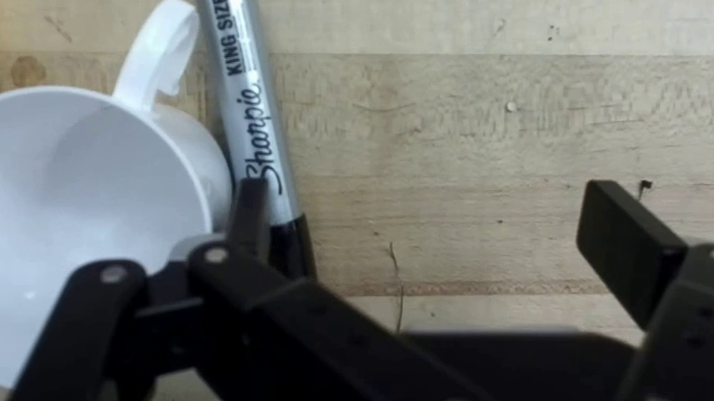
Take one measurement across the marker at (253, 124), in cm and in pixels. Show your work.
Real size ≈ 2.0 cm
Edges: (223, 131), (280, 118)
Size in pixels = sqrt((280 - 223)^2 + (131 - 118)^2) = 58 px
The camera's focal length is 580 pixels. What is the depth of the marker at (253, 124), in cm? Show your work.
Distance = focal length * real size / size in pixels = 580 * 2.0 / 58 = 20.0 cm
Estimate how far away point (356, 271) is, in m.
0.222
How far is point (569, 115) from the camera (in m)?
0.221
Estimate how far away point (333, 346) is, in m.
0.084
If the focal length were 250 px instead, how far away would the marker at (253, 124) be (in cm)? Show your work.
Distance = focal length * real size / size in pixels = 250 * 2.0 / 58 = 8.6 cm
